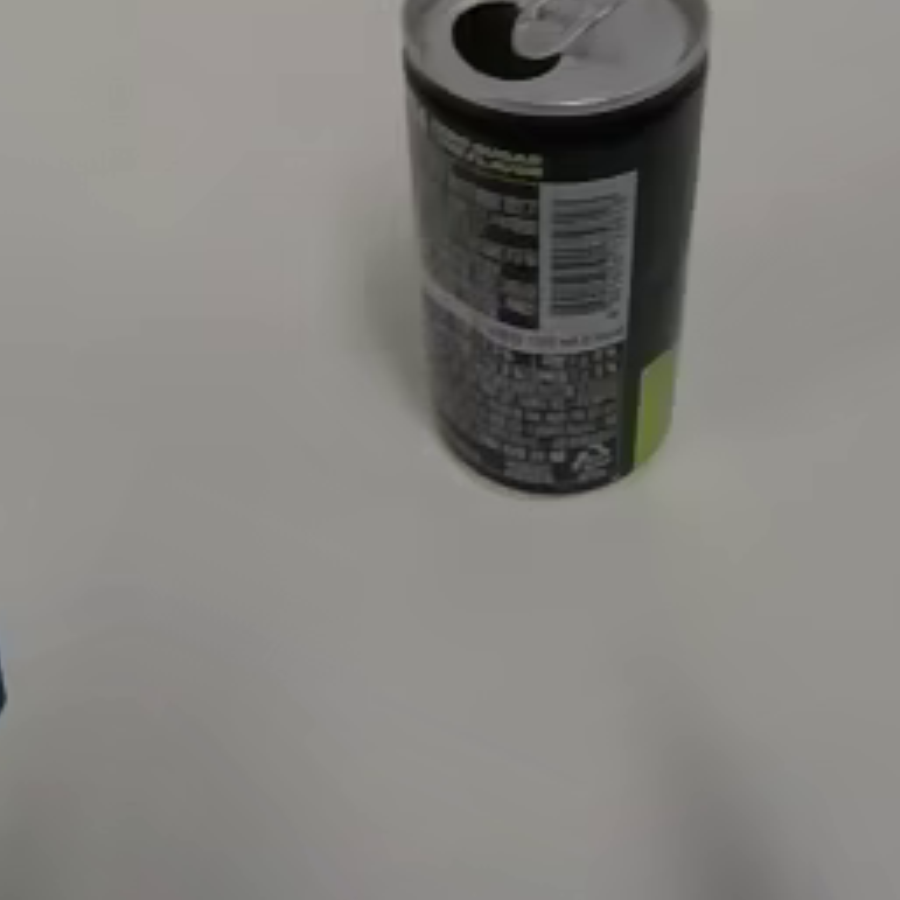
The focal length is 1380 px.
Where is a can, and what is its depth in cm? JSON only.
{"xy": [551, 124], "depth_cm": 21.5}
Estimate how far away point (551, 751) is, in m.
0.241
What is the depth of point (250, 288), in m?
0.330
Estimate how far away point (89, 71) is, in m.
0.397
